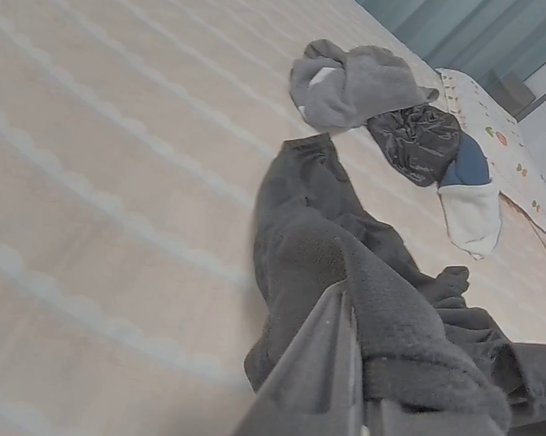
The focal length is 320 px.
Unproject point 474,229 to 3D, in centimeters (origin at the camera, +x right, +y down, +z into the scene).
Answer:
(32.8, 3.5, 47.4)

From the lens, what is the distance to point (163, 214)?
0.269 m

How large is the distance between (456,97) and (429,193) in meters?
0.639

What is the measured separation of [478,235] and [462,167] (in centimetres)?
12.5

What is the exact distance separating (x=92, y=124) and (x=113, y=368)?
0.614ft

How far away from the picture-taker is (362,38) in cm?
79.8

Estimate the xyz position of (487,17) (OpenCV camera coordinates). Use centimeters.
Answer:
(100.3, -93.2, 109.7)

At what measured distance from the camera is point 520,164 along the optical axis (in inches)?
28.04

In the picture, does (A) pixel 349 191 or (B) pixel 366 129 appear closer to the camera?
(A) pixel 349 191

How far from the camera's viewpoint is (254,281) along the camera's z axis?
11.18 inches

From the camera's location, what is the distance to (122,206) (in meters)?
0.253

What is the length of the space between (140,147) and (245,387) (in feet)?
0.682

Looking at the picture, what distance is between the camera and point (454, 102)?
909mm

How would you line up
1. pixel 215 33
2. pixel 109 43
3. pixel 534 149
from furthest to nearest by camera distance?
1. pixel 534 149
2. pixel 215 33
3. pixel 109 43

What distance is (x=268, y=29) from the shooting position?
505 mm

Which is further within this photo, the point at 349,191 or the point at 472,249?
the point at 472,249

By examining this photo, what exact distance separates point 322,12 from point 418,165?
51.1 centimetres

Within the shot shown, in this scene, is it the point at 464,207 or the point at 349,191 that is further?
the point at 464,207

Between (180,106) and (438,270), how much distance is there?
393mm

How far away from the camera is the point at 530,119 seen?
1041 millimetres

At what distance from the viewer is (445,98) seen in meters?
0.942

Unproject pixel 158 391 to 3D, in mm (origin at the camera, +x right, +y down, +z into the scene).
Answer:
(-77, 113, 208)

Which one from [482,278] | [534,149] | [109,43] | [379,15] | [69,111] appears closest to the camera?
[69,111]
